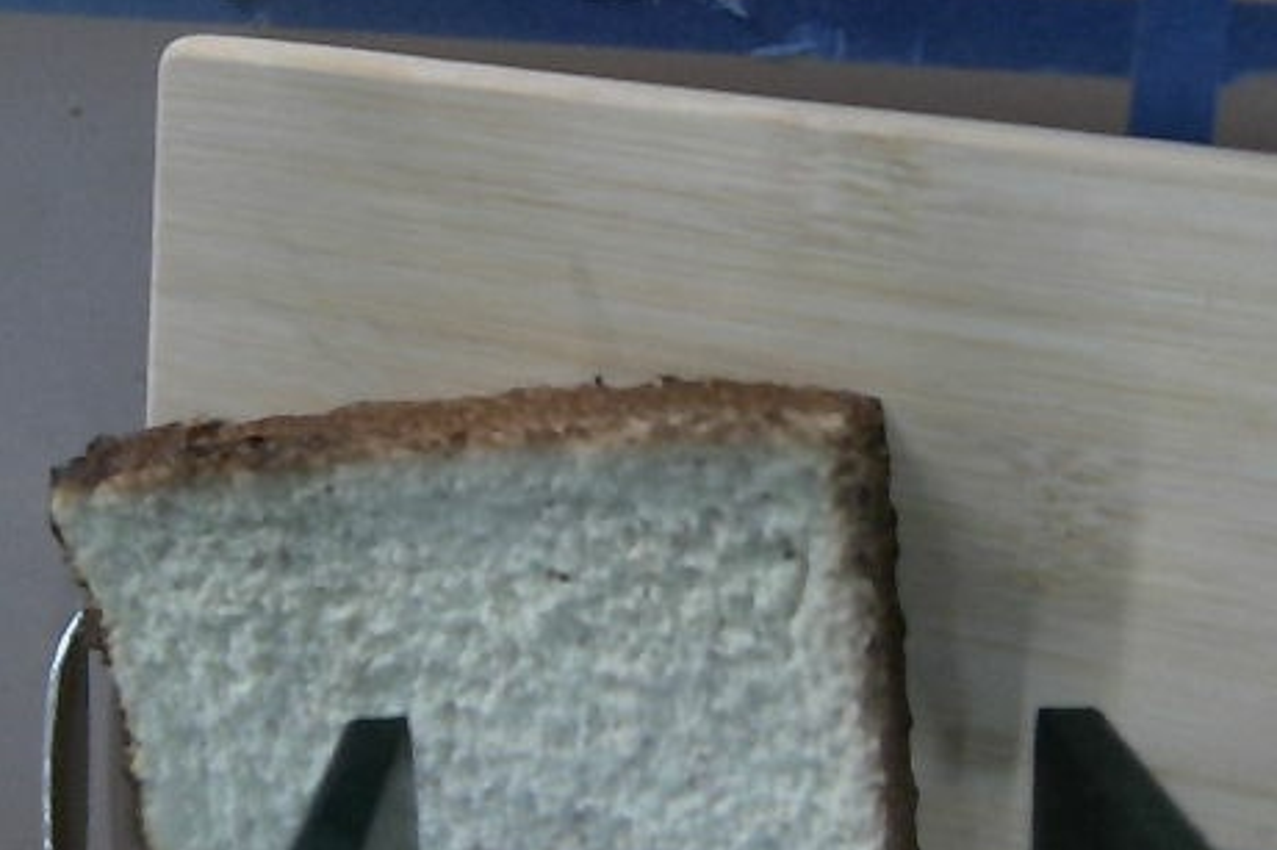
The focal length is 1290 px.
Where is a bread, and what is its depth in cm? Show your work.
Pixel: (621, 604)
Edge pixels: (125, 709), (902, 664)
Apparent size = √((902 − 125)² + (709 − 664)²) = 778 px
True size ≈ 10.2 cm
Distance from the camera = focal length × true size ÷ apparent size = 1290 × 10.2 ÷ 778 = 16.9 cm
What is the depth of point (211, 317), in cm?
17.9
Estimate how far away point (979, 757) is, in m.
0.163
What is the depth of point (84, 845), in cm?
21.8
